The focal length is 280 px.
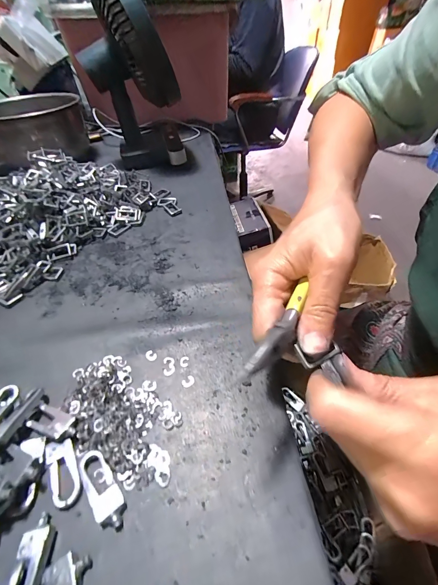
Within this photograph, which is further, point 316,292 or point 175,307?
point 175,307

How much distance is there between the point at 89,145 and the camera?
567 millimetres

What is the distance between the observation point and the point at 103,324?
9.96 inches

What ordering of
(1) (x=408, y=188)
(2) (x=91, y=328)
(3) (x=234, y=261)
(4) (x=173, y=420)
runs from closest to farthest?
(4) (x=173, y=420), (2) (x=91, y=328), (3) (x=234, y=261), (1) (x=408, y=188)

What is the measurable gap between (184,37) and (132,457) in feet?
2.136

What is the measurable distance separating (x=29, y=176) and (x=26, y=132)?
0.414 feet

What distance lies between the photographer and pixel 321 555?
0.477ft

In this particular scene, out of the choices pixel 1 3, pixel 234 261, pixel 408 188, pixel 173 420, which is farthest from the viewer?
pixel 1 3

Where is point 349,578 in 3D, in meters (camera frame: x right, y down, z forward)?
(0.125, 0.271, 0.273)

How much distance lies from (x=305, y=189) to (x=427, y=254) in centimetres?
170.1

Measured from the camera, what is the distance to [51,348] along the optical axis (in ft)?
0.783

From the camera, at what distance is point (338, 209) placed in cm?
18.2

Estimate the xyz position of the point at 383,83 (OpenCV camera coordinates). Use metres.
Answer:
(0.153, -0.195, 0.242)

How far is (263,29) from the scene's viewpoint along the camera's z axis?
1027 mm

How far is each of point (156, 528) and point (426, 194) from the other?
86.9 cm

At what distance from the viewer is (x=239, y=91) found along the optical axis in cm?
112.0

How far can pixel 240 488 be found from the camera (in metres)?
0.169

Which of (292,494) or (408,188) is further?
(408,188)

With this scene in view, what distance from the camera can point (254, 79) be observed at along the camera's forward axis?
1.131 metres

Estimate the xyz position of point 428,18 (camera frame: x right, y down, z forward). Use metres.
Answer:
(0.168, -0.220, 0.205)

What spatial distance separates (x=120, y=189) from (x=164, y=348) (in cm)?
25.9

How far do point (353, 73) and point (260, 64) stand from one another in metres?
1.087

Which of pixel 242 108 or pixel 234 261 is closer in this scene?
pixel 234 261
